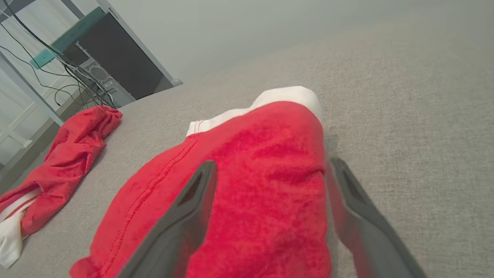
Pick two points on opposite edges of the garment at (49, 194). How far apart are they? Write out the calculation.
Actual span ≈ 6.4 cm
Opposite edges: (28, 175), (63, 206)
Apparent span = √((63 - 28)² + (206 - 175)²) = 47 px
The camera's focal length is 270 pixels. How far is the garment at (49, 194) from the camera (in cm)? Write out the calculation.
Distance from the camera = focal length · actual span / apparent span = 270 · 6.4 / 47 = 36.8 cm
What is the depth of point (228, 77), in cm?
39.6
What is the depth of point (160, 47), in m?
0.809
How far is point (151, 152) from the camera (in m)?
0.332
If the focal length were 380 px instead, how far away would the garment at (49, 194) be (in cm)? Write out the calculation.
Distance from the camera = focal length · actual span / apparent span = 380 · 6.4 / 47 = 51.7 cm
